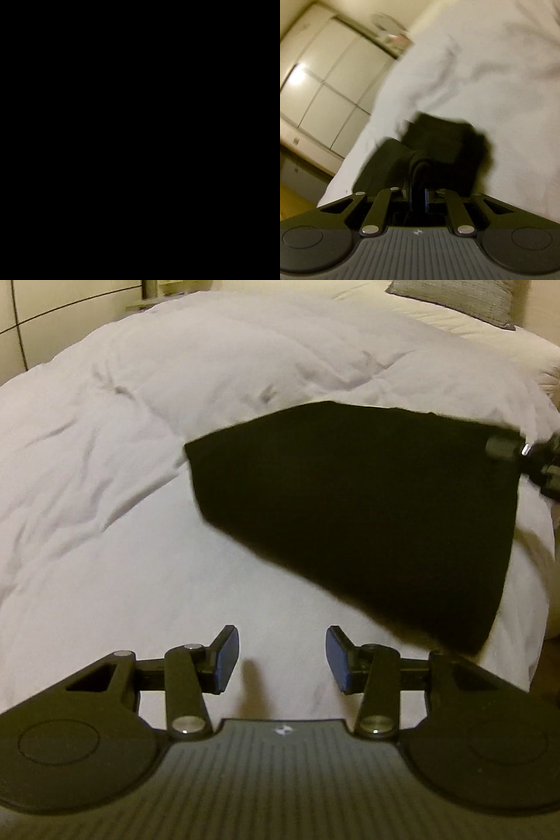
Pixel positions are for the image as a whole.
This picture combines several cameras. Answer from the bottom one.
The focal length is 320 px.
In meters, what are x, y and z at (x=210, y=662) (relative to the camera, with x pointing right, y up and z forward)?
(-0.023, -0.033, 0.100)

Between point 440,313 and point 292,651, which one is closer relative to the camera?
point 292,651

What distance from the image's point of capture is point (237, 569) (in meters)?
0.250

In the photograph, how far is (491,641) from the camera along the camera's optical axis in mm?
205

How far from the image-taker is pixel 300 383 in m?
0.450

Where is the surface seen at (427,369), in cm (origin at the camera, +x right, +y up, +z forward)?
(29.5, 37.9, 51.2)

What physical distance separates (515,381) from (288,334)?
50.2 cm

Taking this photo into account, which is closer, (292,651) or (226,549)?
(292,651)

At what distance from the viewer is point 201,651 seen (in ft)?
0.342

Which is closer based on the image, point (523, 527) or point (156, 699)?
point (156, 699)

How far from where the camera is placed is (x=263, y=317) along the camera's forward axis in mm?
568

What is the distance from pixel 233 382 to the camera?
1.379ft

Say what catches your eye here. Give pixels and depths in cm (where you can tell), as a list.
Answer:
- grey pillow (457, 296)
- white duvet (117, 495): 32.6 cm

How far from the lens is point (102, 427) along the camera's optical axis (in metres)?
0.404

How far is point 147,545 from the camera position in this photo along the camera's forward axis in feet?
0.901

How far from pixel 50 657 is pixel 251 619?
0.538 ft

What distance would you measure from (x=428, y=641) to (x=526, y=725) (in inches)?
6.61
